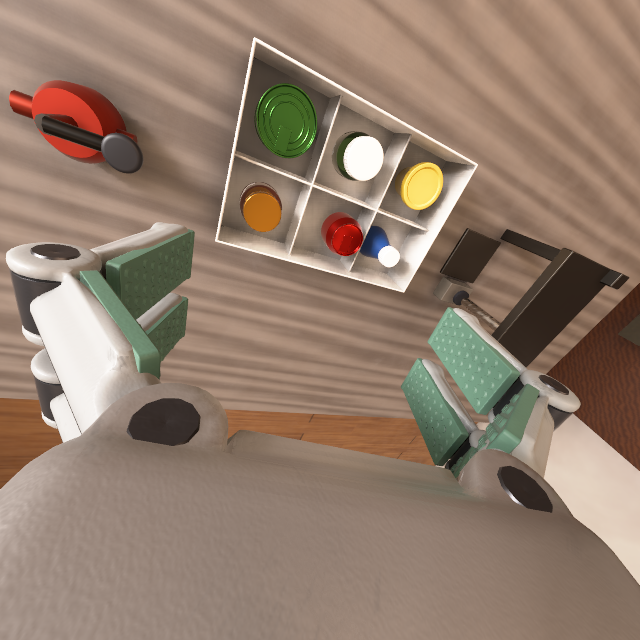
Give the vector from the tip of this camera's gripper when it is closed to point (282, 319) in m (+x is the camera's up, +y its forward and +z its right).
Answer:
(0.001, 0.391, -0.068)

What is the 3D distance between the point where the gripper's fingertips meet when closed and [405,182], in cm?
33.3

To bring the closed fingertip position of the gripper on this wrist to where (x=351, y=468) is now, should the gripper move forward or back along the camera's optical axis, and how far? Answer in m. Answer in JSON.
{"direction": "back", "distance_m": 0.087}

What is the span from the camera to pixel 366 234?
409mm

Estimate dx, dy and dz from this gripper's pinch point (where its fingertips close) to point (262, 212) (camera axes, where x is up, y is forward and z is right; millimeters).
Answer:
(135, 218, -69)

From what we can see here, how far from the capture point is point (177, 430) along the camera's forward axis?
0.035 metres

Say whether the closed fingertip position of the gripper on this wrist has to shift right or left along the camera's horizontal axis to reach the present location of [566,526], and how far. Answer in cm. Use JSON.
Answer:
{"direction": "right", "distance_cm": 3.8}

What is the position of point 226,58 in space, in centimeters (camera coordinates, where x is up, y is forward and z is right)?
(29.0, 30.7, -10.4)

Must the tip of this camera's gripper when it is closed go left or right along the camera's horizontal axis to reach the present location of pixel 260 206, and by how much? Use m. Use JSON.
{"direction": "left", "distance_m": 0.071}

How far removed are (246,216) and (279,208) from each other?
4.2 cm

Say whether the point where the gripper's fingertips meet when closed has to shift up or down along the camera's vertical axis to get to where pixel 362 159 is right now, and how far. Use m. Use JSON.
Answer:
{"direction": "up", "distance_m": 0.197}

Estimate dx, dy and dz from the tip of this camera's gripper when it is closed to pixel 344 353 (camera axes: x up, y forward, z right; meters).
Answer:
(-0.073, 0.479, 0.057)

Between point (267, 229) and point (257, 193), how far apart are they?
44mm

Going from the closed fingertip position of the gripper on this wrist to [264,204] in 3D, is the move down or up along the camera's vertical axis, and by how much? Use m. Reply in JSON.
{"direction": "up", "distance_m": 0.143}

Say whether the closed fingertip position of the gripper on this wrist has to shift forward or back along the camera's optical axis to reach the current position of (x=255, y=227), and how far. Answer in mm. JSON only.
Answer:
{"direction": "forward", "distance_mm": 226}

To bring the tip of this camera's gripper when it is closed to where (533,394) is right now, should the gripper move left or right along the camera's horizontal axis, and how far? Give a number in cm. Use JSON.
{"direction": "right", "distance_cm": 6.3}

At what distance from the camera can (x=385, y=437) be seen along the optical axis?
2.397 metres

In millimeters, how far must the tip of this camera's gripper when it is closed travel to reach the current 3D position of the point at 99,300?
85

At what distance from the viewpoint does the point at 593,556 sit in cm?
3.6

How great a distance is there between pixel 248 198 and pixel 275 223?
43 mm
